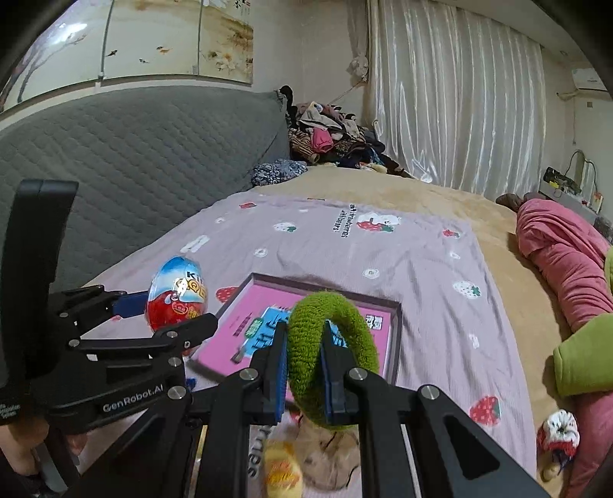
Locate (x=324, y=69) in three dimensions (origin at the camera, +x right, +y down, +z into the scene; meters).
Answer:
(0.225, -2.204, 1.918)

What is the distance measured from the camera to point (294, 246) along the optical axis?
0.61 meters

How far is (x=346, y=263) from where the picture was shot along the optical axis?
0.54 metres

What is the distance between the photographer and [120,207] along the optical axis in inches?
22.71

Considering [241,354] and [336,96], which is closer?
[241,354]

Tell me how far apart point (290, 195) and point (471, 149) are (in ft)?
7.15

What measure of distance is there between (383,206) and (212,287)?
0.72m

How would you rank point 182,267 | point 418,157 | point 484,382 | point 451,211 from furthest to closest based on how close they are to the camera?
point 418,157
point 451,211
point 484,382
point 182,267

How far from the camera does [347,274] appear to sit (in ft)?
1.67

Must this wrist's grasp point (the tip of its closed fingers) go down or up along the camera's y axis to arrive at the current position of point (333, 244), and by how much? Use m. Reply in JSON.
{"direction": "up", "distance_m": 0.098}

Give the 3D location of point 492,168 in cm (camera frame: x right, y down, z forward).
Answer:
(206.0, -108.9, 178.0)

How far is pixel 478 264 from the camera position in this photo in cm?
52.7

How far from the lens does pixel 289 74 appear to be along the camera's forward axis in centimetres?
179.1

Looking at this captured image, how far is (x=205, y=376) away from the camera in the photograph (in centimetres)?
32.0

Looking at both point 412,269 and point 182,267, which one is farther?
point 412,269

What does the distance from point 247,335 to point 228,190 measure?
0.89m

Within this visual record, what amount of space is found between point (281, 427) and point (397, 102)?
2.60m

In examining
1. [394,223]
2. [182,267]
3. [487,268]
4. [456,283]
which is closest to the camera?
[182,267]

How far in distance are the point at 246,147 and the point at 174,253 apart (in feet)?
2.75

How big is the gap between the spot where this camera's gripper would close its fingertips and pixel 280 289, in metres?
0.35

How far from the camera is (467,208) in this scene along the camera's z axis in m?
0.95

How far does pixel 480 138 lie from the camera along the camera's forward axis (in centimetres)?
166.7

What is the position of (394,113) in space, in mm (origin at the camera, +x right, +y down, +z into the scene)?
(907, -1552, 1862)

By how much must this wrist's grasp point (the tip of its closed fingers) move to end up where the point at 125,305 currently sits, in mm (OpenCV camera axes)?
(-143, -6, 16)

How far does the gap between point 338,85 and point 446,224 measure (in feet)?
7.30

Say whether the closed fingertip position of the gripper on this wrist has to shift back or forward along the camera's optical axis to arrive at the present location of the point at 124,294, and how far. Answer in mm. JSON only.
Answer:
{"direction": "forward", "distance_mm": 19}

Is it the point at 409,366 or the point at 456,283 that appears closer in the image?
the point at 409,366
